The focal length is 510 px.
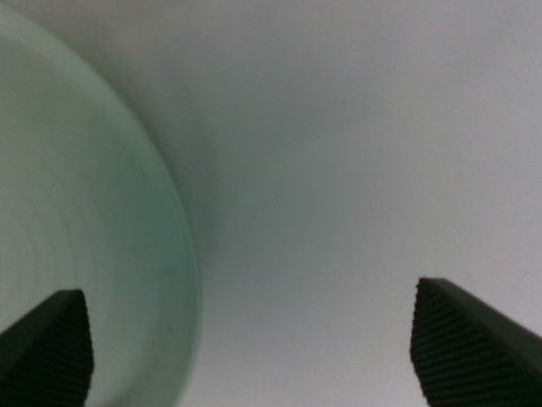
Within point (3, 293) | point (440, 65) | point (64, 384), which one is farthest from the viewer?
point (3, 293)

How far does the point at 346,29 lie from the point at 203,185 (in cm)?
6.7

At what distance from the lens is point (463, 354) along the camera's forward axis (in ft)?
0.333

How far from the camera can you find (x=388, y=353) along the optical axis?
0.616 feet

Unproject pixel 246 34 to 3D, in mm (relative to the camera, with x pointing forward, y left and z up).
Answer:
(160, 8, 53)

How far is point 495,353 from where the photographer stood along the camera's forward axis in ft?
0.306

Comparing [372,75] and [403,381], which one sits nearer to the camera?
[372,75]

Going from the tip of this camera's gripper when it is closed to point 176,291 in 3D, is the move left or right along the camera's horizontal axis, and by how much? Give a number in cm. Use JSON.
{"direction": "left", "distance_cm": 3.1}

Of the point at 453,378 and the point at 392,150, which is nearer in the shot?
the point at 453,378

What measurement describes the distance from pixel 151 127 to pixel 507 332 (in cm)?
12.0

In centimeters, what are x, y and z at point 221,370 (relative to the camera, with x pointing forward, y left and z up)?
(19.2, 1.9, -6.3)

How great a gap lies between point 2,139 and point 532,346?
0.162 m

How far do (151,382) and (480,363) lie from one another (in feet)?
0.438

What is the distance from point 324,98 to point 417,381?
107mm

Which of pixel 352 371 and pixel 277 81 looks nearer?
pixel 277 81

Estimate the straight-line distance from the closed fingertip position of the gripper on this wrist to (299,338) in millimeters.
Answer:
72

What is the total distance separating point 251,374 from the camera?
7.58 inches

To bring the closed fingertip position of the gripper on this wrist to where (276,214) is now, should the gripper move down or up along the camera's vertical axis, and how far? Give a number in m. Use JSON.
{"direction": "up", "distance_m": 0.029}

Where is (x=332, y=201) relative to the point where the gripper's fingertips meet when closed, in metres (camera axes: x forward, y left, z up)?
(0.055, -0.023, 0.033)

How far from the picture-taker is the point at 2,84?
0.537 ft

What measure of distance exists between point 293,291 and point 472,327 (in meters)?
0.088

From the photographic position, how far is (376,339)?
7.35 inches

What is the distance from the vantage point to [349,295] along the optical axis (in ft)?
0.600

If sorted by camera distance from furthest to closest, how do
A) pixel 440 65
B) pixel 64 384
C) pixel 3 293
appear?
pixel 3 293
pixel 440 65
pixel 64 384

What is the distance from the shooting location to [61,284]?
181 mm

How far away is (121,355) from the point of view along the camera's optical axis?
19.1cm

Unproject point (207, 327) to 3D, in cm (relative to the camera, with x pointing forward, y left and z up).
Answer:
(18.8, 2.4, -4.6)
